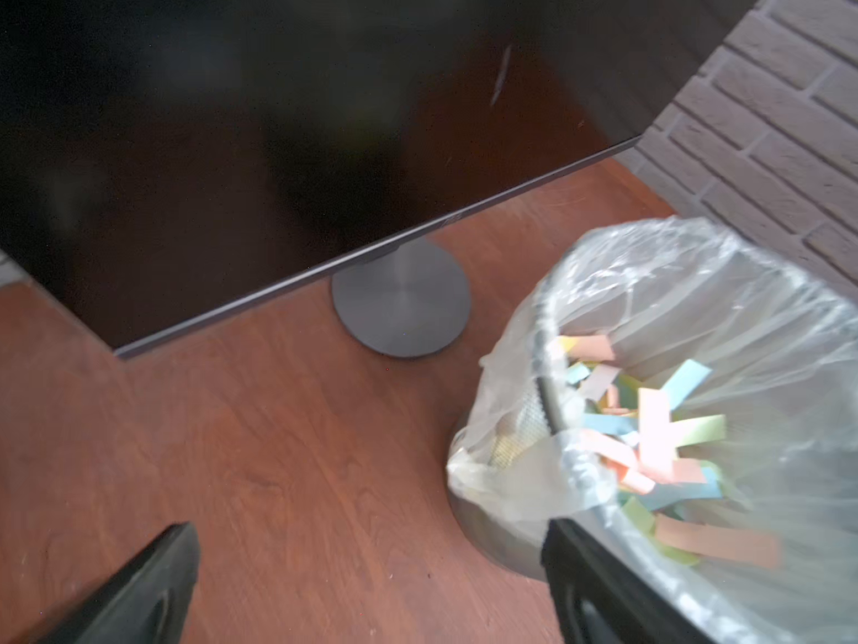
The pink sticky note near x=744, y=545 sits 30 cm from the gripper's fingertips.
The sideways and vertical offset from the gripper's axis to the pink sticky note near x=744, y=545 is 25 cm right and 15 cm down.
